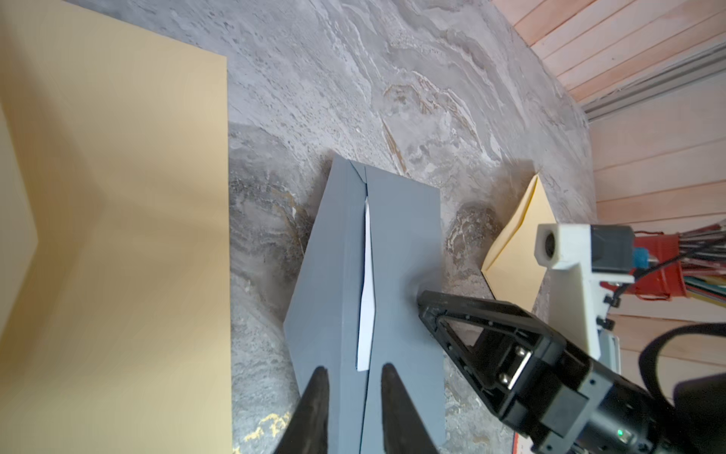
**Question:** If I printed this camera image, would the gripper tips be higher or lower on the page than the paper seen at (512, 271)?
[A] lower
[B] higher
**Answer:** A

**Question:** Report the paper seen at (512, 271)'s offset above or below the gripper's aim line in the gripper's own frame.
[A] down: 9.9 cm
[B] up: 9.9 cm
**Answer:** A

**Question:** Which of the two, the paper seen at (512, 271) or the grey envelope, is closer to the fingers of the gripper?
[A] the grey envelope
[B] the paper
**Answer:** A

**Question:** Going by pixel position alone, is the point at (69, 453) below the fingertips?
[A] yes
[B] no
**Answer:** A

